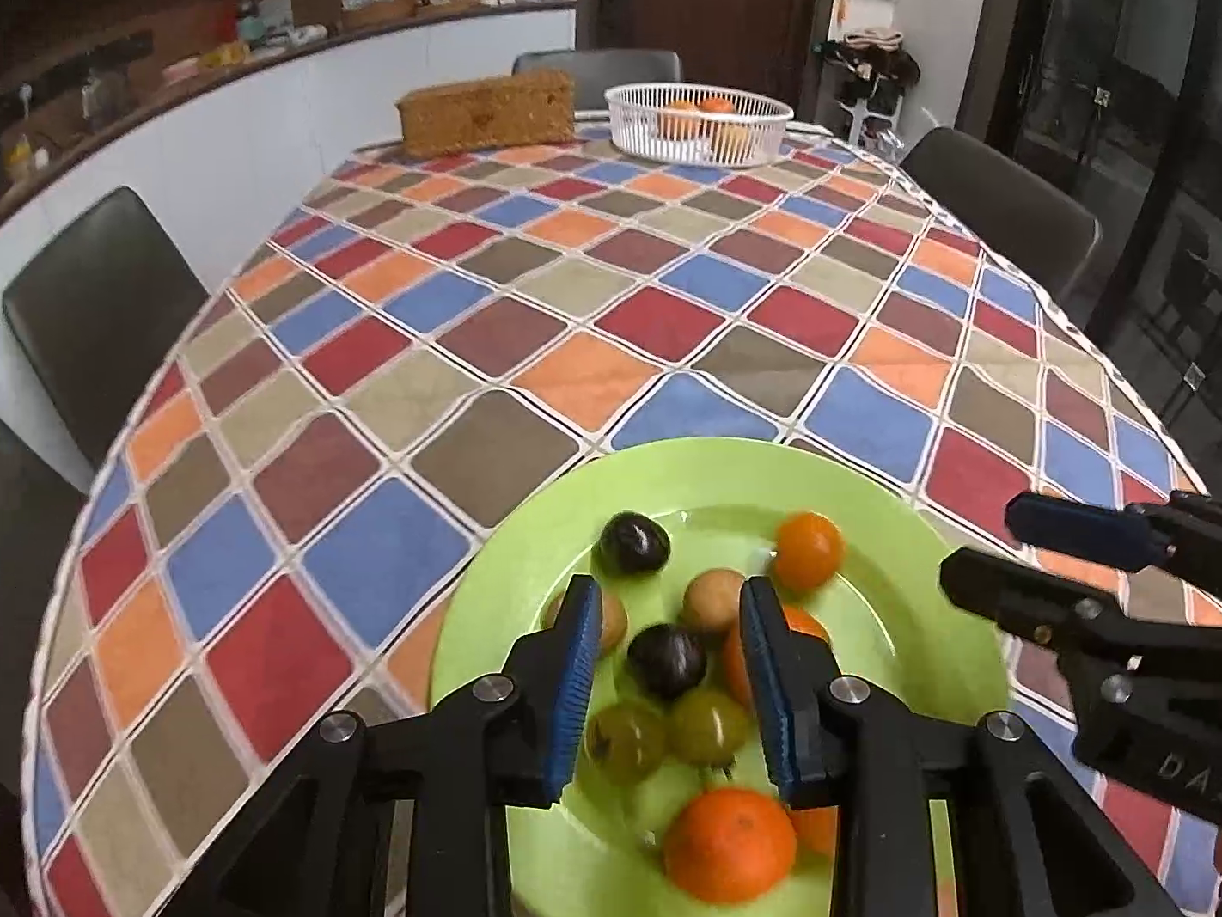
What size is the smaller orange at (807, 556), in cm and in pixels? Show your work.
Real span ≈ 3.1 cm
Edges: (803, 592), (814, 513)
Span in pixels = √((814 - 803)² + (592 - 513)²) = 80 px
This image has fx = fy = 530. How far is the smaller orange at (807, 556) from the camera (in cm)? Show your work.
Distance = focal length · real span / span in pixels = 530 · 3.1 / 80 = 20.5 cm
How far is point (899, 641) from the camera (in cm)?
19.6
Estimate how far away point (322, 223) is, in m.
0.468
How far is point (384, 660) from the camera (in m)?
0.181
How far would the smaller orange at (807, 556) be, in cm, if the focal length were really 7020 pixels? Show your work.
Distance = focal length · real span / span in pixels = 7020 · 3.1 / 80 = 272.0 cm
